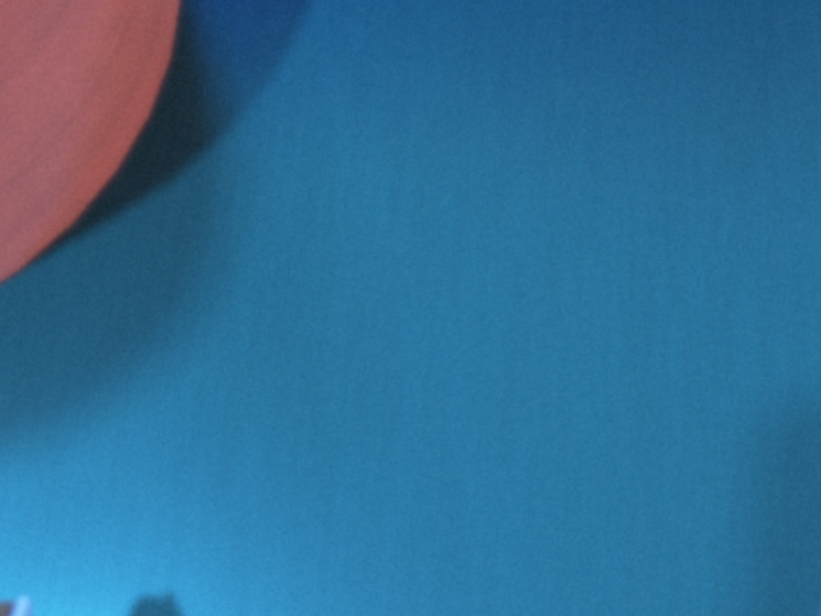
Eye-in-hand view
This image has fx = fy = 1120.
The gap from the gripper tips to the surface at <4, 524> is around 50 mm.
